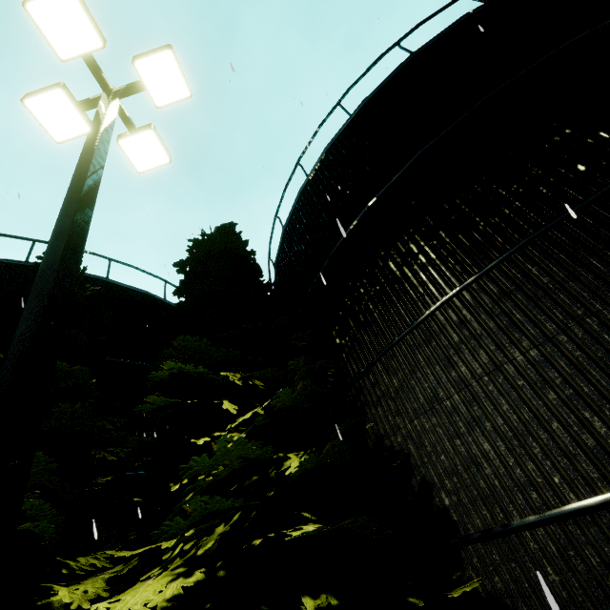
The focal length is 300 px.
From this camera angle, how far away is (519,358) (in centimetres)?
432

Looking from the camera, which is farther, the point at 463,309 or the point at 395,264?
the point at 395,264

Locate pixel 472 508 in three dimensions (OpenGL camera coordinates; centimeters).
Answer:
(243, -296, -443)

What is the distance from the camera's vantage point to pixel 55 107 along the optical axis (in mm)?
4820

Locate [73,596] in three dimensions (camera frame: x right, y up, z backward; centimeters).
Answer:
(-270, -340, -356)

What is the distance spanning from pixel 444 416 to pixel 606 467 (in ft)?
6.22

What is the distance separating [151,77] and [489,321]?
6598 mm

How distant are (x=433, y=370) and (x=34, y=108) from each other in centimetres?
769

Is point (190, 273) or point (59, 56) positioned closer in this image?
point (59, 56)

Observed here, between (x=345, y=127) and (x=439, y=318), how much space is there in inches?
250

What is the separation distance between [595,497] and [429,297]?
10.8 feet

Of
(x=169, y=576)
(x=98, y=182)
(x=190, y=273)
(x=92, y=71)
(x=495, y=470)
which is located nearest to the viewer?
(x=98, y=182)

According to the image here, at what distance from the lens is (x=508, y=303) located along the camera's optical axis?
15.1 ft

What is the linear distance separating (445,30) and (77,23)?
316 inches

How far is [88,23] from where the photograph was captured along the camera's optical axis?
4262 millimetres

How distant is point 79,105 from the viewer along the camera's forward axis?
193 inches

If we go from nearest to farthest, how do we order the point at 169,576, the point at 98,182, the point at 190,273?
the point at 98,182 < the point at 169,576 < the point at 190,273

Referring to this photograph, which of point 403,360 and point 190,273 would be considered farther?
point 190,273

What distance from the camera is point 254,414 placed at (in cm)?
584

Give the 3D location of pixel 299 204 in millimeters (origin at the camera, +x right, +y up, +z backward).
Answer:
(-170, 3256, -9875)

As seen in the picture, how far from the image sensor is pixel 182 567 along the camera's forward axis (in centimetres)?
384

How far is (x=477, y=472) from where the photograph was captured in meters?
4.46

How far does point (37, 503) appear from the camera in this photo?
3.54 metres
